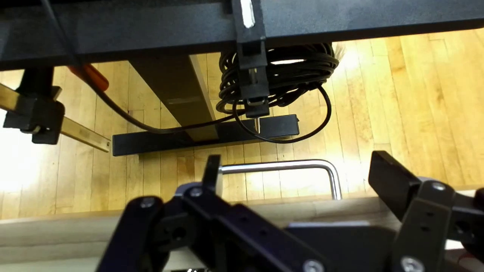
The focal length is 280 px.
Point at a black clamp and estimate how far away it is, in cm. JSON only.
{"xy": [259, 108], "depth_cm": 25.2}
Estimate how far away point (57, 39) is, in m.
0.194
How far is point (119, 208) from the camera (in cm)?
91.9
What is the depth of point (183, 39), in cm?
19.6
